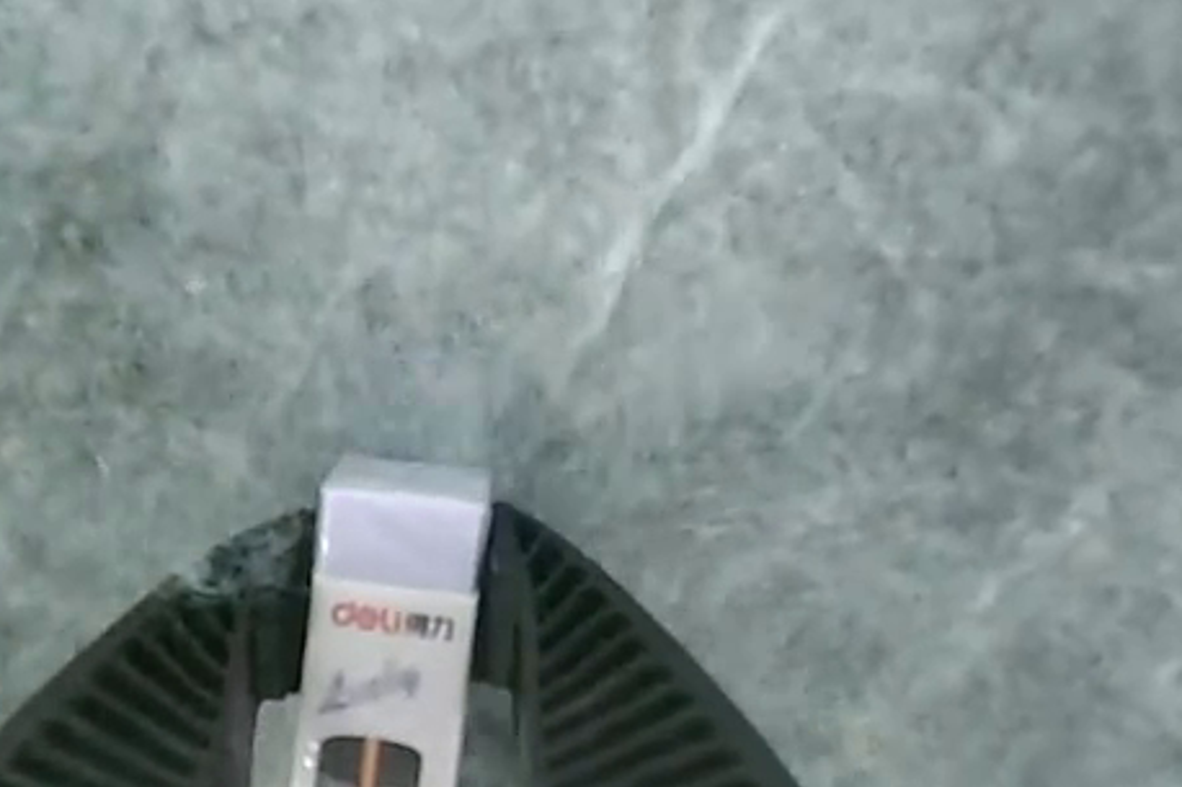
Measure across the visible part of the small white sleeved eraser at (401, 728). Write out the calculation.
Physical size ≈ 1.7 cm
Edges: (300, 717), (464, 736)
Size in pixels = √((464 - 300)² + (736 - 717)²) = 165 px
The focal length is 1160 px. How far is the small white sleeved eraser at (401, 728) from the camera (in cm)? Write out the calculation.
Distance from the camera = focal length · physical size / size in pixels = 1160 · 1.7 / 165 = 12.0 cm
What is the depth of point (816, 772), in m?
0.150
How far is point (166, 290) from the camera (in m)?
0.146
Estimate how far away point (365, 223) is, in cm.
14.5
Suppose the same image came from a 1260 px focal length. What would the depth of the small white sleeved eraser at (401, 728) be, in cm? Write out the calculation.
Distance from the camera = focal length · physical size / size in pixels = 1260 · 1.7 / 165 = 13.0 cm
